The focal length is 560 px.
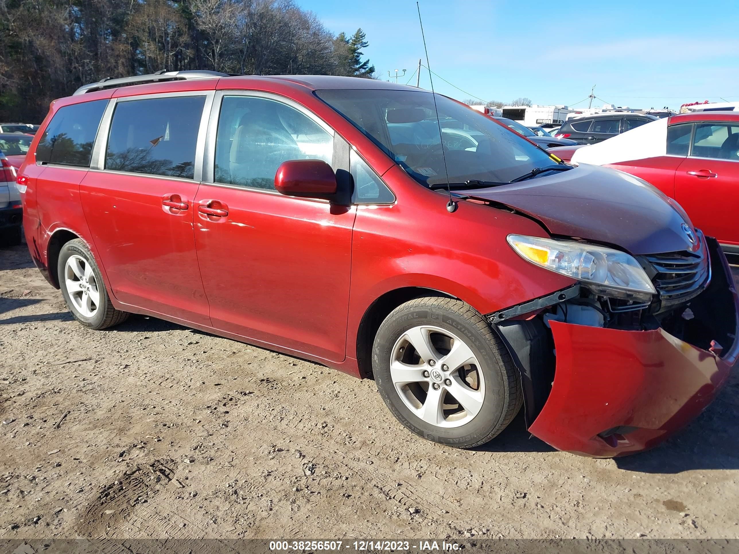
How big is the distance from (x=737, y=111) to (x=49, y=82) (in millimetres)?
47851

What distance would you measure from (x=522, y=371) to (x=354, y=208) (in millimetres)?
1145

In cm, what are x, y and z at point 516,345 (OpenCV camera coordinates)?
(63, 29, 241)

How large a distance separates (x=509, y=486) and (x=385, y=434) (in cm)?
71

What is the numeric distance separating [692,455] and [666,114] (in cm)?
2493

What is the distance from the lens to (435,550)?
2.17 m

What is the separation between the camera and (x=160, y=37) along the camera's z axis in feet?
155

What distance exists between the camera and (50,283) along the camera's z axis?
495 centimetres

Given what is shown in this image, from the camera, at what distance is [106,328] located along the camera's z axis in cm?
462

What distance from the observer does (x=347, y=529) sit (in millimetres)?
2293

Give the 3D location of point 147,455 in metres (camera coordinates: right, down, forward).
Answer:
(-1.12, 0.90, 2.84)

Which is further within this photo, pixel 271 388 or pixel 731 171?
pixel 731 171

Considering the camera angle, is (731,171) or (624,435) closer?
(624,435)

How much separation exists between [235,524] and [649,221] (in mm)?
2322

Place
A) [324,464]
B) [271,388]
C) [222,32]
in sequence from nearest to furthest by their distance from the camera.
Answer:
[324,464], [271,388], [222,32]

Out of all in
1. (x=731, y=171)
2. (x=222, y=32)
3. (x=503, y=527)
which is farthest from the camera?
(x=222, y=32)

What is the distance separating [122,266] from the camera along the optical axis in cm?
408

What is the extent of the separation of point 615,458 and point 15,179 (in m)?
8.35

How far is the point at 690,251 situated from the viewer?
8.93 ft

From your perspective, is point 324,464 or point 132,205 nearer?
point 324,464

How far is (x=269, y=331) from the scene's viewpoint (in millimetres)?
3369

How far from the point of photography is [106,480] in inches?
105

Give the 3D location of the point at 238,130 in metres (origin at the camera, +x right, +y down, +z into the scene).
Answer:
(-0.79, -0.88, 3.40)
